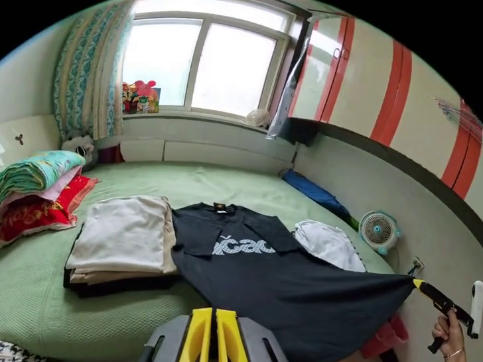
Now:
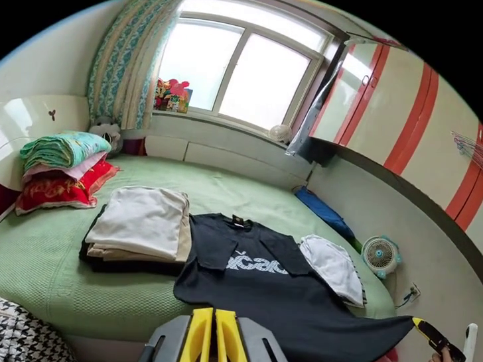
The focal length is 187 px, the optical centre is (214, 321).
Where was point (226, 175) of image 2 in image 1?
[209, 169]
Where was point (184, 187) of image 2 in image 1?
[165, 189]
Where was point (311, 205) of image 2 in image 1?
[301, 188]
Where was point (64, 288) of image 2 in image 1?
[53, 320]
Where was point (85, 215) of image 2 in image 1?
[67, 237]
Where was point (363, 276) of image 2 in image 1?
[364, 256]
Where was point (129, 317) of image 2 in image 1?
[123, 341]
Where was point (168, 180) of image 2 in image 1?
[149, 184]
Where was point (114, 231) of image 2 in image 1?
[94, 252]
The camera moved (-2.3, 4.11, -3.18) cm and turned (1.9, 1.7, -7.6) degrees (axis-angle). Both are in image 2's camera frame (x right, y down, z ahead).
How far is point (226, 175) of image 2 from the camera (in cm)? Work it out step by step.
Match in image 1: (209, 169)
Lens distortion: too large to triangulate
Depth by eye ≈ 133.9 cm
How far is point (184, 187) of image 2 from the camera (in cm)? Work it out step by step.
Match in image 1: (165, 189)
Lens distortion: too large to triangulate
Depth by eye ≈ 90.9 cm
